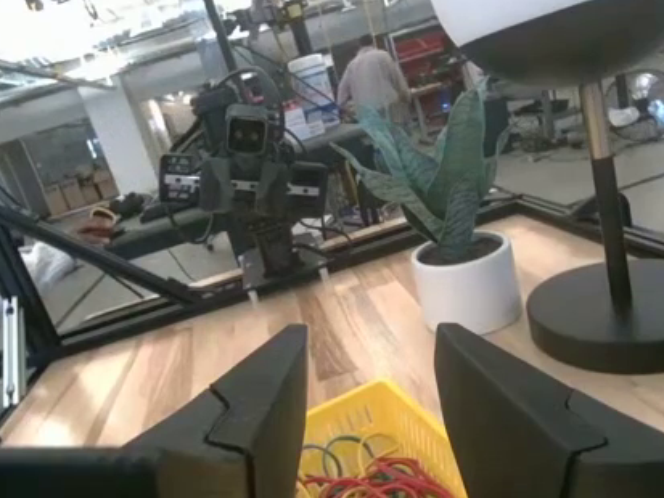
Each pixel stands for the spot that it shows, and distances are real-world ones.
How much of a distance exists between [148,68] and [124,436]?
390.7 centimetres

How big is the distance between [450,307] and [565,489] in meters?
0.443

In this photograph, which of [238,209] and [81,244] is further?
[81,244]

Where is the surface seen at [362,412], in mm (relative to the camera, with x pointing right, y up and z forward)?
(21, -111, 354)

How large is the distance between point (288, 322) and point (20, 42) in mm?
4051

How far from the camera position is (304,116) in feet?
4.947

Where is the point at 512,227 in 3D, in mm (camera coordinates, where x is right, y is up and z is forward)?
(257, 31, 752)

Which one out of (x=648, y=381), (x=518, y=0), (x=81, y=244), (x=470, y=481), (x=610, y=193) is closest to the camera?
(x=470, y=481)

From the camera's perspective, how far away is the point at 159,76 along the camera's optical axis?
3.917 meters

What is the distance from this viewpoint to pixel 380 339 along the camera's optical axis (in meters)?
0.540

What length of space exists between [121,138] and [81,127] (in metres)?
0.291

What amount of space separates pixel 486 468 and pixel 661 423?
1.049 ft

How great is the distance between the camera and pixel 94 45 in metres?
3.781

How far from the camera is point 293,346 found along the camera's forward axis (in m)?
0.093

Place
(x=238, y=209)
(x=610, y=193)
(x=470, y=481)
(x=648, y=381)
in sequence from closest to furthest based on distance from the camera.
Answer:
(x=470, y=481), (x=648, y=381), (x=610, y=193), (x=238, y=209)

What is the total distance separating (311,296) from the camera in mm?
707

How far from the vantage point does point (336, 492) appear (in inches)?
12.58

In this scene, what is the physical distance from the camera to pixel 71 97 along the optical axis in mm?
3828

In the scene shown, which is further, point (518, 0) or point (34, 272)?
point (34, 272)

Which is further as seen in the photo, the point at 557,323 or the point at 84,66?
the point at 84,66

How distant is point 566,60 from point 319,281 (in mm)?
473

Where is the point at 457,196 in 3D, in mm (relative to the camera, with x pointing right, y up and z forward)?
(111, 46, 468)

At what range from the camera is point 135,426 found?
1.659 ft
